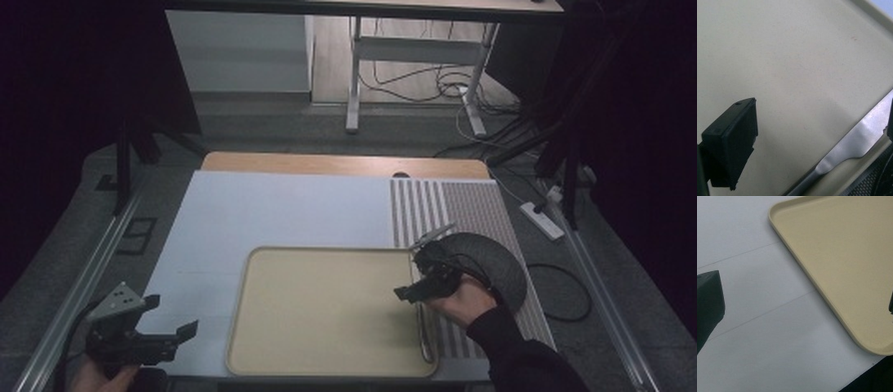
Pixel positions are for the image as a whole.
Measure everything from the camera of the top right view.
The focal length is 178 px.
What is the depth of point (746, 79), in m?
0.167
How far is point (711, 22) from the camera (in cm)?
18.3
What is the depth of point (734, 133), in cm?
7.2
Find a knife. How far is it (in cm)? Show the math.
Pixel: (872, 124)
Edge pixels: (854, 126), (873, 144)
Apparent size = sqrt((873 - 854)**2 + (144 - 126)**2) = 26 px
True size ~ 2.0 cm
Depth = focal length * true size / apparent size = 178 * 2.0 / 26 = 13.7 cm
